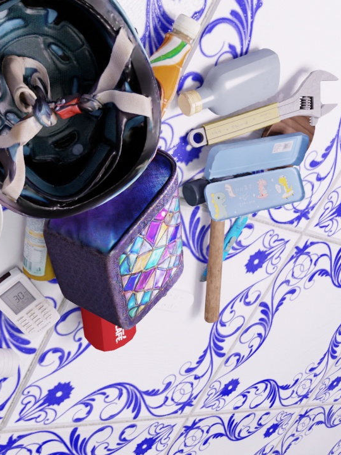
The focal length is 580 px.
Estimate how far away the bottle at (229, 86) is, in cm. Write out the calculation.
Endpoints: (178, 105), (280, 67)
True span ≈ 15.9 cm
Apparent span = √((280 - 178)² + (105 - 67)²) = 109 px
Distance = focal length × true span / apparent span = 580 × 15.9 / 109 = 84.6 cm
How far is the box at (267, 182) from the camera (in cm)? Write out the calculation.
Endpoints: (203, 190), (303, 189)
True span ≈ 16.3 cm
Apparent span = √((303 - 203)² + (190 - 189)²) = 100 px
Distance = focal length × true span / apparent span = 580 × 16.3 / 100 = 94.5 cm
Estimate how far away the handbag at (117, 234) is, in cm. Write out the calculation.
Endpoints: (50, 259), (178, 178)
True span ≈ 21.4 cm
Apparent span = √((178 - 50)² + (259 - 178)²) = 151 px
Distance = focal length × true span / apparent span = 580 × 21.4 / 151 = 82.2 cm
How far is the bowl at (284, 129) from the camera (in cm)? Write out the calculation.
Endpoints: (264, 128), (312, 140)
True span ≈ 8.4 cm
Apparent span = √((312 - 264)² + (140 - 128)²) = 49 px
Distance = focal length × true span / apparent span = 580 × 8.4 / 49 = 99.4 cm
